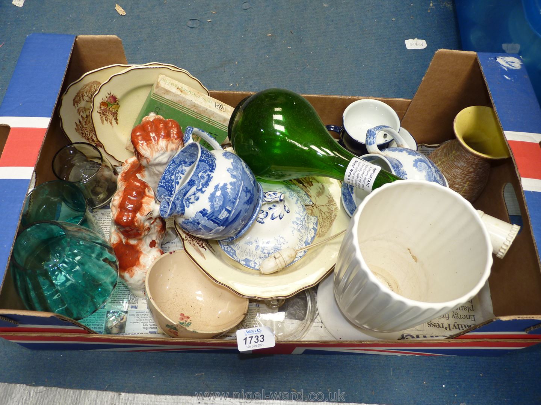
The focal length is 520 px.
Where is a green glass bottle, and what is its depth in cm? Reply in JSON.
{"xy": [295, 142], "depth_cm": 54.3}
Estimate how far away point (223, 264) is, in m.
0.568
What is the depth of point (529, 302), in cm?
54.9
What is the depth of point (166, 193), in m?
0.500
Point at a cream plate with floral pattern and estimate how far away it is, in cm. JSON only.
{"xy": [291, 272], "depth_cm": 56.5}
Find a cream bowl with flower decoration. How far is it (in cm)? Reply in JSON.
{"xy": [190, 299], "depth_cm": 61.5}
